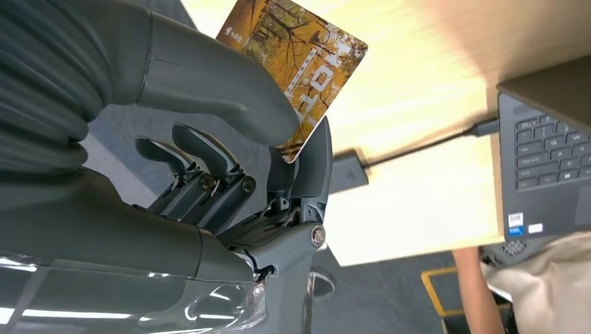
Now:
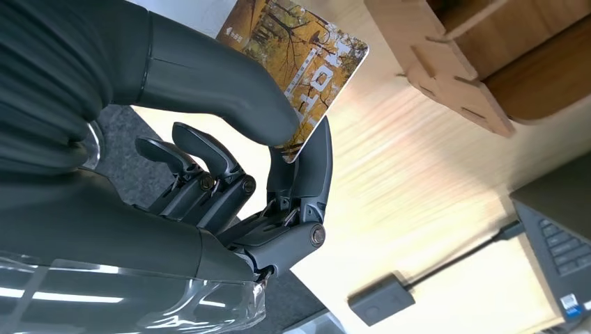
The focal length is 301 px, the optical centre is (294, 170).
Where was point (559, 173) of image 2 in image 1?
[561, 68]
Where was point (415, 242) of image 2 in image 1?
[385, 119]
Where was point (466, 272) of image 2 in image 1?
[428, 167]
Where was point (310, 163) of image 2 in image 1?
moved
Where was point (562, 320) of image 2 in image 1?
[503, 238]
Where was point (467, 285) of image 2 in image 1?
[425, 182]
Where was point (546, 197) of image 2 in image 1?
[533, 84]
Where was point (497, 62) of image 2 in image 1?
out of view
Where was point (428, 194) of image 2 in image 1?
[412, 63]
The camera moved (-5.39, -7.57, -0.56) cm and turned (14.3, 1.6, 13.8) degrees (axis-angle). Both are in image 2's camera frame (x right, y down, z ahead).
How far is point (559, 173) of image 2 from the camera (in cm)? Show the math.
In image 1: (561, 68)
Lens distortion: small
Without the rotation = (561, 68) rotated by (-14.3, -1.6, -13.8) degrees = (508, 94)
Disparity in y = 94 - 173 = -79 px
Pixels from centre = 94 - 170 = -76 px
Depth = (focal length * move down - pixels from centre * move ahead) / disparity = (301 * (-7.57) - (-76) * (-0.56)) / (-79) = (-2278.57 - 42.56) / (-79) = -2321.13 / (-79) = 29.4 cm
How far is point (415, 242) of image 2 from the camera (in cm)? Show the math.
In image 1: (385, 119)
Lens distortion: small
Without the rotation = (385, 119) rotated by (-14.3, -1.6, -13.8) degrees = (369, 175)
Disparity in y = 175 - 242 = -67 px
Pixels from centre = 175 - 170 = 5 px
Depth = (focal length * move down - pixels from centre * move ahead) / disparity = (301 * (-7.57) - 5 * (-0.56)) / (-67) = (-2278.57 - (-2.8)) / (-67) = -2275.77 / (-67) = 34.0 cm
